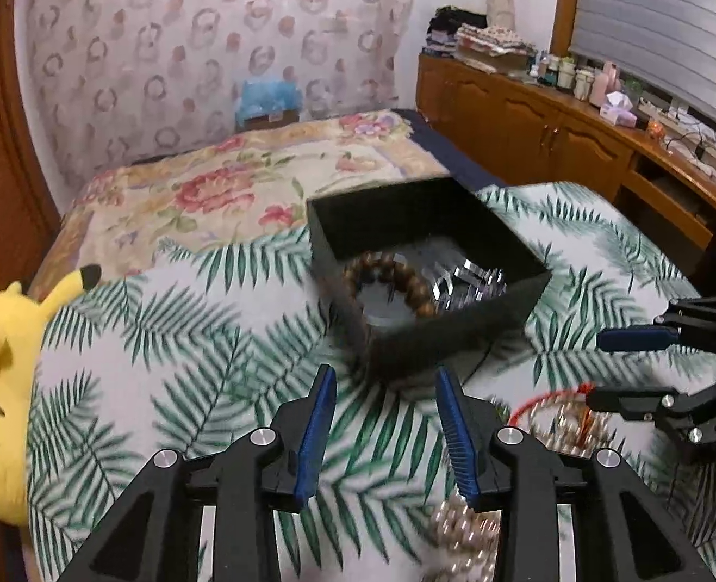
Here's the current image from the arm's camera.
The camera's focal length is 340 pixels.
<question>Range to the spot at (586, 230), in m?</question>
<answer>0.311 m.</answer>
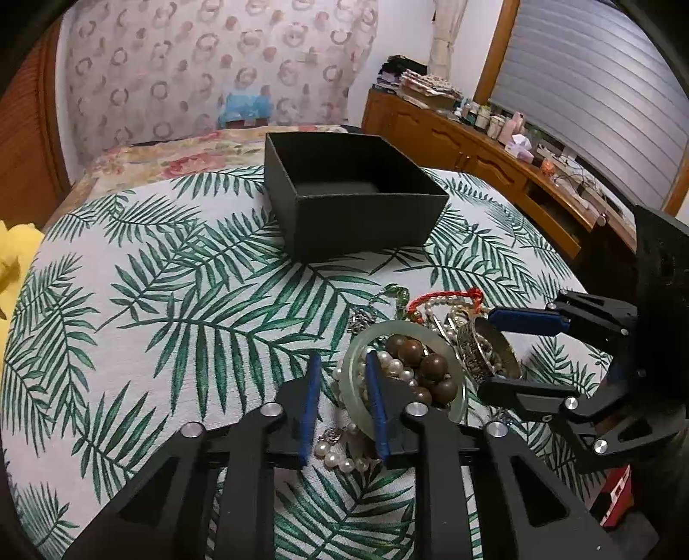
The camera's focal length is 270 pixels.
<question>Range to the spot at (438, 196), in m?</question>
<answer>0.190 m.</answer>
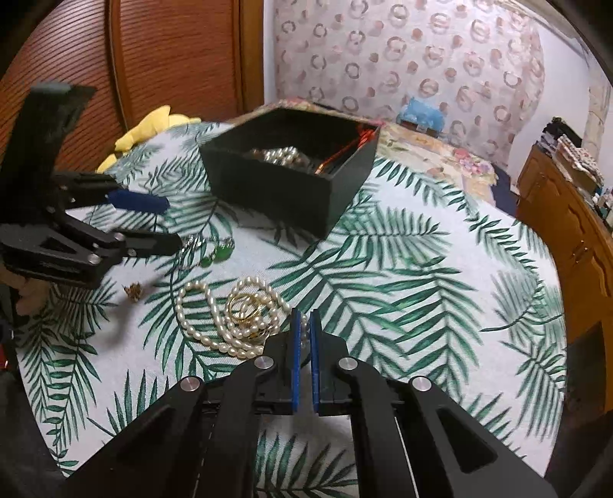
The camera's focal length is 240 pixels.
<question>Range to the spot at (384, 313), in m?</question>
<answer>0.145 m.</answer>
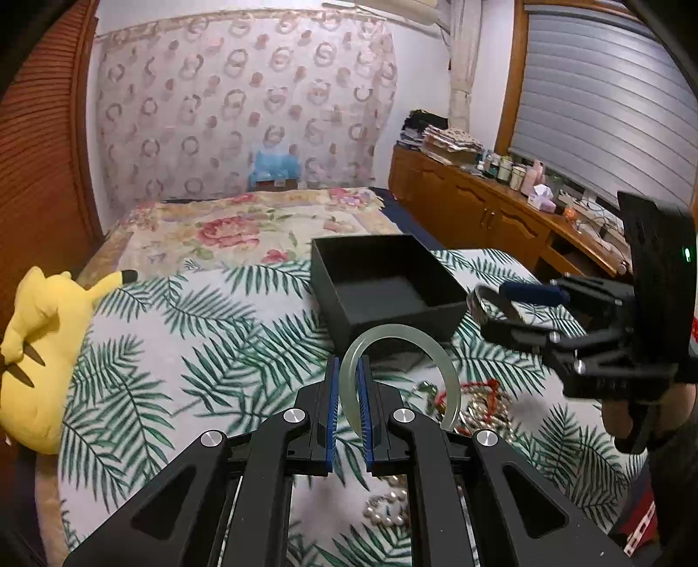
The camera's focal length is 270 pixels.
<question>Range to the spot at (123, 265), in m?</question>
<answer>0.669 m.</answer>
